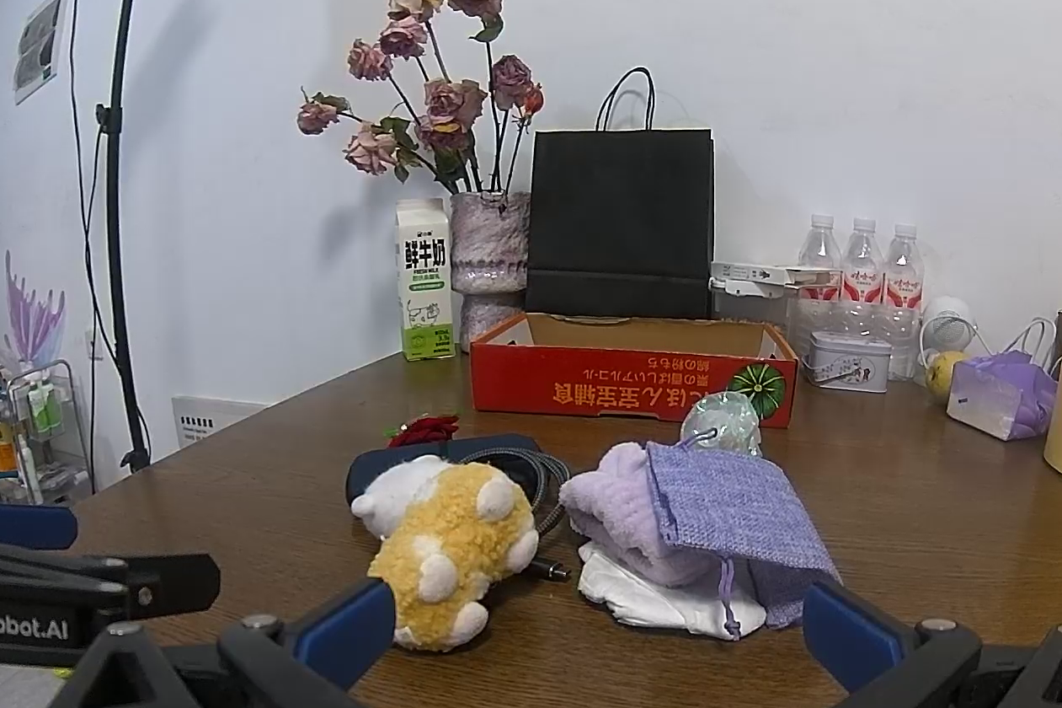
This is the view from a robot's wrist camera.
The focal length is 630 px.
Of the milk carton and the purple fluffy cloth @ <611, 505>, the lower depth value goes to the purple fluffy cloth.
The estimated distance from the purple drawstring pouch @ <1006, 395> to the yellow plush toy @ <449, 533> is 0.60 metres.
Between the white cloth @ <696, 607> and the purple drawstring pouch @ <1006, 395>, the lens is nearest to the white cloth.
